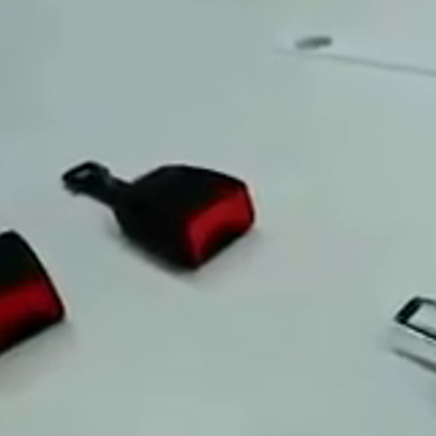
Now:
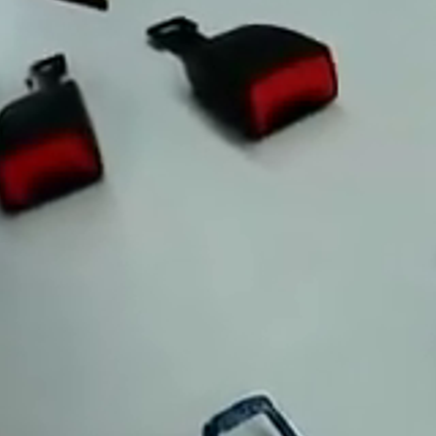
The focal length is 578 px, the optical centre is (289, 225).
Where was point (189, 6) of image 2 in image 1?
[90, 151]
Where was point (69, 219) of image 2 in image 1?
[44, 356]
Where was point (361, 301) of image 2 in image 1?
[322, 384]
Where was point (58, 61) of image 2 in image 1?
out of view
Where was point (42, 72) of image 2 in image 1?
out of view
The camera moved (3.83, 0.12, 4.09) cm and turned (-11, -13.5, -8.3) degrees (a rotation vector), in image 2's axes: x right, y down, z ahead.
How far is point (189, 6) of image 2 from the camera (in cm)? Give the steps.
In image 1: (90, 151)
Lens distortion: too large to triangulate
Estimated depth ~ 40.0 cm
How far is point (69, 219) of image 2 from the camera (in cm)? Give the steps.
In image 1: (44, 356)
Lens distortion: too large to triangulate
Estimated depth ~ 24.3 cm
